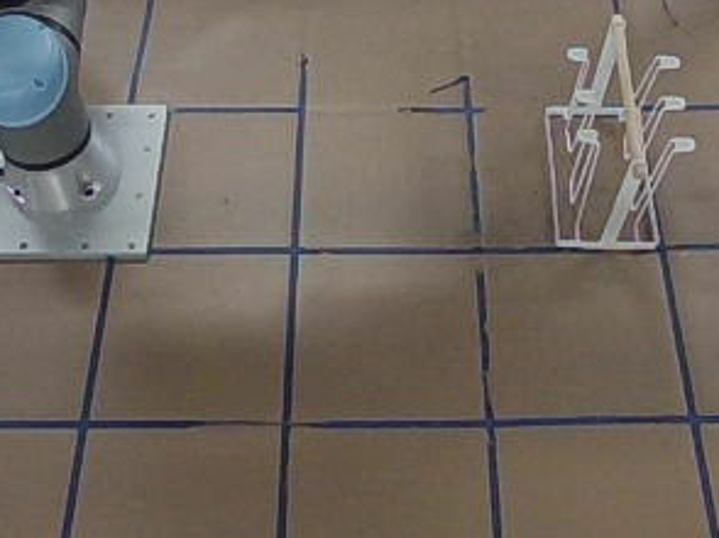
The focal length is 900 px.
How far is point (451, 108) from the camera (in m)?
1.301
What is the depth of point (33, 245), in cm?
117.8
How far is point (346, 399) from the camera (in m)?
1.082
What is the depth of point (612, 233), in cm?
116.0
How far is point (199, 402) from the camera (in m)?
1.082
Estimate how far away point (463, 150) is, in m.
1.260
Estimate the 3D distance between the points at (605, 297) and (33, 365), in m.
0.720
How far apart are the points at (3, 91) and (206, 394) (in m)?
0.419
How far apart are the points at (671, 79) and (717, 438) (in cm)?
55.5
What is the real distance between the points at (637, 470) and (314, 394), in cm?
38.7
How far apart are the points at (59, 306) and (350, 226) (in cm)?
38.9
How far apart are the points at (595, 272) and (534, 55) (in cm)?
38.6
